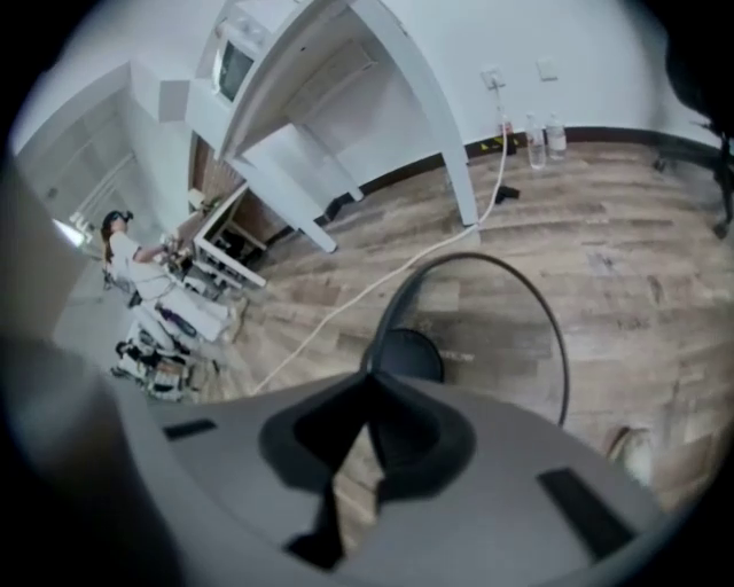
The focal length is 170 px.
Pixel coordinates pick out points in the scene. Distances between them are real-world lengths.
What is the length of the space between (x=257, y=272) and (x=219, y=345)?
1.008 metres

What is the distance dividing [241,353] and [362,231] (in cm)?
120.6

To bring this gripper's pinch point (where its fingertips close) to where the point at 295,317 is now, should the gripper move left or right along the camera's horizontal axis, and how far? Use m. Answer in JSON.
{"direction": "left", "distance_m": 0.383}

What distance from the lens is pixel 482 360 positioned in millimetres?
323

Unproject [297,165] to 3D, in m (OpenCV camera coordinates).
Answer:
(-0.535, -0.907, 1.055)

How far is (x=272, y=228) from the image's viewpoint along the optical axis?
1.987 meters

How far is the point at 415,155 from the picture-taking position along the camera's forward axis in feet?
2.686

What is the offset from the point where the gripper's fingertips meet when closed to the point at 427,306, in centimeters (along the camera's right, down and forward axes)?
(16.8, -0.2, 36.5)

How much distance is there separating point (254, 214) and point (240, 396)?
198.8 centimetres

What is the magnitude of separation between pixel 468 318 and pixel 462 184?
0.371 meters

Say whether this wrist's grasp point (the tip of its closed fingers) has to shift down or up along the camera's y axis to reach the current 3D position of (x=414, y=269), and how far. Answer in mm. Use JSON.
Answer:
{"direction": "up", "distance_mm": 116}

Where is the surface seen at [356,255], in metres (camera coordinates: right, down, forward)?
(-0.069, -0.163, 0.819)

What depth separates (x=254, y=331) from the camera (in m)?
1.085

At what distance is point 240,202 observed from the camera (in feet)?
5.409

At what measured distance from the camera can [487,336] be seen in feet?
1.121

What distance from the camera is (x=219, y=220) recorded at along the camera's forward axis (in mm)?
1612

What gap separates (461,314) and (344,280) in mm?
509

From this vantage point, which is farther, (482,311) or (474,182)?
(474,182)

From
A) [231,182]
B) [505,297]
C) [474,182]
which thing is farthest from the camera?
[231,182]

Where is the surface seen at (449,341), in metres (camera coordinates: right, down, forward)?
(0.192, 0.128, 0.389)

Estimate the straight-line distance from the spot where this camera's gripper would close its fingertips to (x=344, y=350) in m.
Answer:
0.479

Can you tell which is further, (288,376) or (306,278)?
(306,278)

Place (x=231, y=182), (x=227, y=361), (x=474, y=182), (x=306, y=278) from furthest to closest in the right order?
(x=231, y=182), (x=227, y=361), (x=306, y=278), (x=474, y=182)

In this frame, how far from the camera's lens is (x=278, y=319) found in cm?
94.9

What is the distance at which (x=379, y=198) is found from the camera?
102.8 centimetres

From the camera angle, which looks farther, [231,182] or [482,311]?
[231,182]

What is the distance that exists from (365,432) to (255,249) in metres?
3.273
